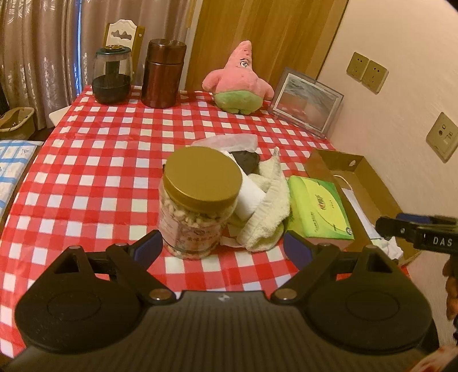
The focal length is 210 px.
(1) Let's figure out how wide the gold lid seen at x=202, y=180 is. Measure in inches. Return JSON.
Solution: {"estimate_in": 3.4}
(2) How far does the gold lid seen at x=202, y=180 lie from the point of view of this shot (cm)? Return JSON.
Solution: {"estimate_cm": 23.7}
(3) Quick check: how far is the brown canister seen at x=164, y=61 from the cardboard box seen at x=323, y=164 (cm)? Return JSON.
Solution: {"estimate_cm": 48.1}
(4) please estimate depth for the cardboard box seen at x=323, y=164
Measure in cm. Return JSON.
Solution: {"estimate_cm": 45.3}
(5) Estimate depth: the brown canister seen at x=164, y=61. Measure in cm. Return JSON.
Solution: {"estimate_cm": 49.4}
